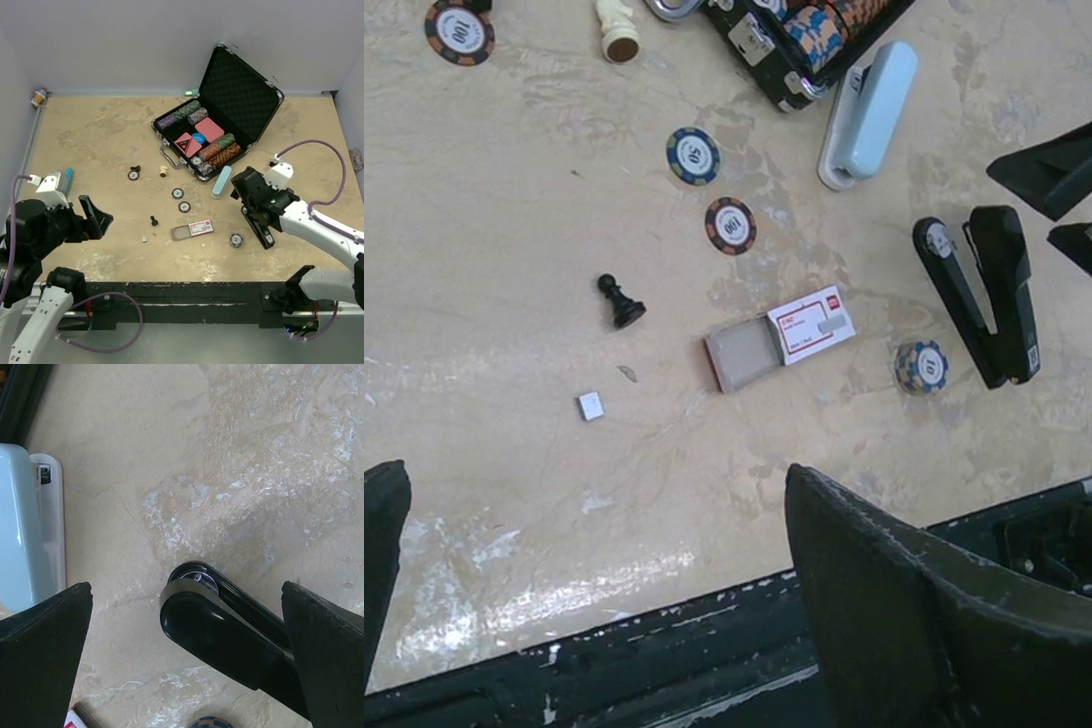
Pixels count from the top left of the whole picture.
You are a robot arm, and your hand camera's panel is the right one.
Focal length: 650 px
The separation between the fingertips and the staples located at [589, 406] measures 22.9 centimetres.
